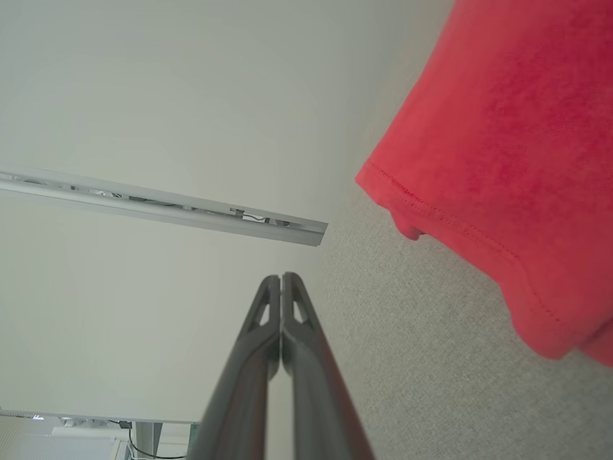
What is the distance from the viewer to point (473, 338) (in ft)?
0.608

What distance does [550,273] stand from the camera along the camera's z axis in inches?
4.91

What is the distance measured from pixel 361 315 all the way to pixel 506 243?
0.576ft

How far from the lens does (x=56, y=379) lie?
2.959 feet

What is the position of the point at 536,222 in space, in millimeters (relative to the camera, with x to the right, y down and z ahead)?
(90, -3, 130)

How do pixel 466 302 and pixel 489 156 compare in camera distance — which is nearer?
pixel 489 156

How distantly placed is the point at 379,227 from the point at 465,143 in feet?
0.514

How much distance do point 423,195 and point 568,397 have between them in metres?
0.113

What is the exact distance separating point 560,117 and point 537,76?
0.78 inches

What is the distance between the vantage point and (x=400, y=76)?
1.121ft

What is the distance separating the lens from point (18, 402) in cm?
92.6

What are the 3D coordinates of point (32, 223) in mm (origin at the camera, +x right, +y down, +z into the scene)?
(-581, -17, 612)

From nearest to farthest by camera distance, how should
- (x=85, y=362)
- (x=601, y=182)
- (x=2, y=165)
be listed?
(x=601, y=182) < (x=2, y=165) < (x=85, y=362)

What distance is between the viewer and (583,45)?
4.55 inches

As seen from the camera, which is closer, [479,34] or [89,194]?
[479,34]

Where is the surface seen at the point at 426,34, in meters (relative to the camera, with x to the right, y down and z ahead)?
(0.109, -0.178, 0.308)

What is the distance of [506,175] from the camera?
0.138m

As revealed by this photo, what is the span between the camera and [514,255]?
0.467 feet

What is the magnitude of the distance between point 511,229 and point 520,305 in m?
0.032

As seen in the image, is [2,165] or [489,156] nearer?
[489,156]

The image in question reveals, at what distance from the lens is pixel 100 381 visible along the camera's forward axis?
954 millimetres

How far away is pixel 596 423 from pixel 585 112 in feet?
0.396

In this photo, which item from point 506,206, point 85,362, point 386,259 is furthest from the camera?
point 85,362
